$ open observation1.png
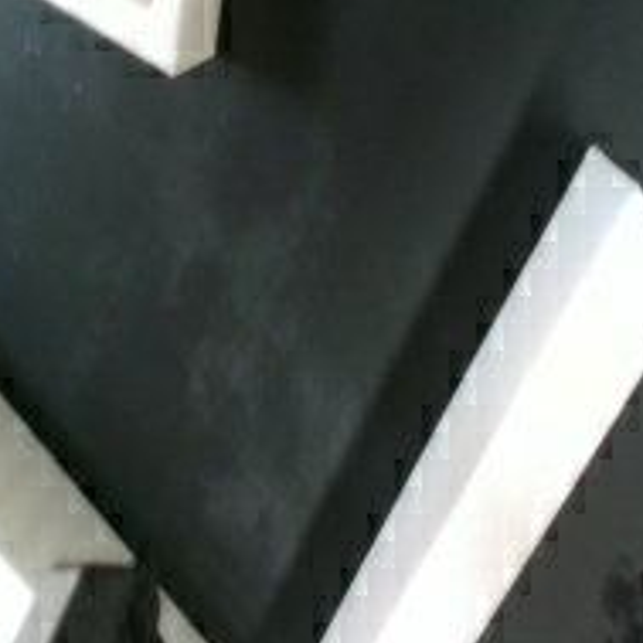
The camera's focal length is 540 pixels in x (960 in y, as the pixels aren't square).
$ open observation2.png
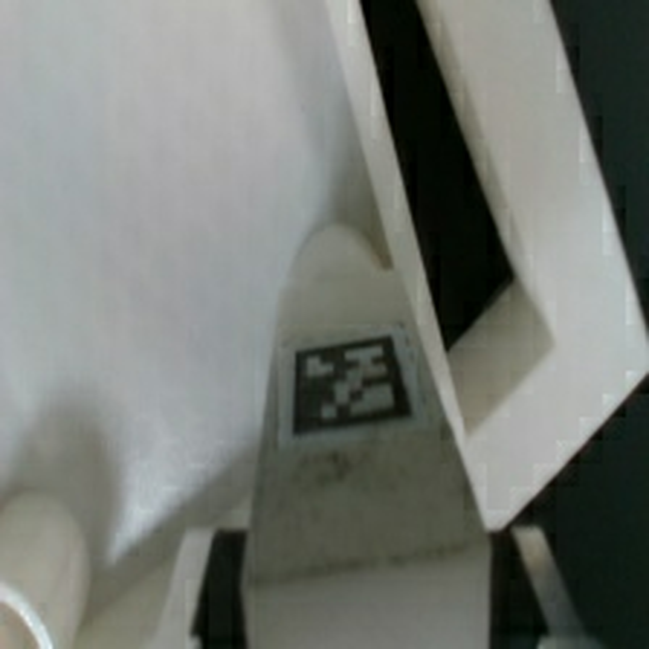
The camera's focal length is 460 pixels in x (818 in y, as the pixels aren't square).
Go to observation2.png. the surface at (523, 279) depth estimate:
5 inches
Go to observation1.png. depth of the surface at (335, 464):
7 inches
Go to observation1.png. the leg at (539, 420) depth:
5 inches
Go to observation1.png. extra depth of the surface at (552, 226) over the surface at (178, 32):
1 inch
